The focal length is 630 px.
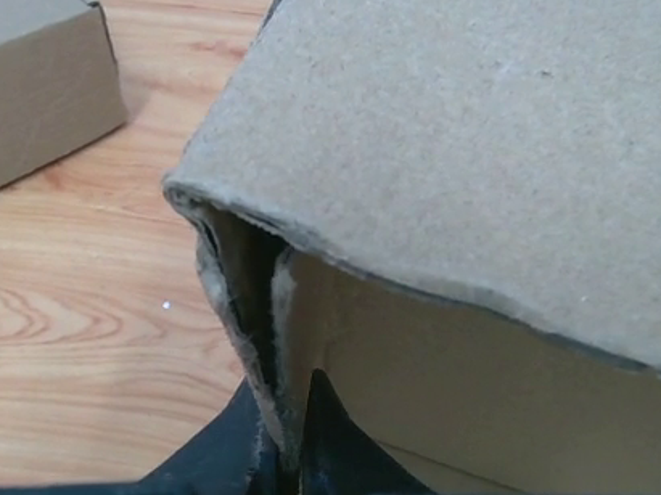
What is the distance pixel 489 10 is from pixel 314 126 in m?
0.03

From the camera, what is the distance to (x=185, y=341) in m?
0.25

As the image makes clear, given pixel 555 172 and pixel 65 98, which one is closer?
pixel 555 172

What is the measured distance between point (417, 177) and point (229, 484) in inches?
1.78

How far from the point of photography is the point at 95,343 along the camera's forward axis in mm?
243

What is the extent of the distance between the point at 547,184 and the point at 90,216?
10.08 inches

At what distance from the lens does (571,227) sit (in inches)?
2.39

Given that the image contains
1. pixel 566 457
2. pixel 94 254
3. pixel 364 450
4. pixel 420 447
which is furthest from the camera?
pixel 94 254

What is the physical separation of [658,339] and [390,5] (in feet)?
0.15

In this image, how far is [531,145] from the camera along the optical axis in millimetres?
67

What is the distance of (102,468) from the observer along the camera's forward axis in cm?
21.2

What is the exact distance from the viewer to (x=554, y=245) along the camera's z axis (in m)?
0.06

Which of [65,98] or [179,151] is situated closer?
[65,98]

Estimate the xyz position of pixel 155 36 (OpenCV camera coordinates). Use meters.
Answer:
(-0.102, -0.123, 0.371)

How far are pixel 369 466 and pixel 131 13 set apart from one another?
1.201ft

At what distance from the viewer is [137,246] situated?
27.5cm

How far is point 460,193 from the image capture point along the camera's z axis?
0.06 meters

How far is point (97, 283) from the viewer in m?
0.26

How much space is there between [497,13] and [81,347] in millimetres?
213

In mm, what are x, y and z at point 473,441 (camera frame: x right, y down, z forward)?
(44, 60, 191)

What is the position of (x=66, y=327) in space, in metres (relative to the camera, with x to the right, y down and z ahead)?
(-0.107, 0.032, 0.246)

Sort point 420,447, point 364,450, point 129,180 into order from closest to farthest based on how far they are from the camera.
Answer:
point 364,450 < point 420,447 < point 129,180
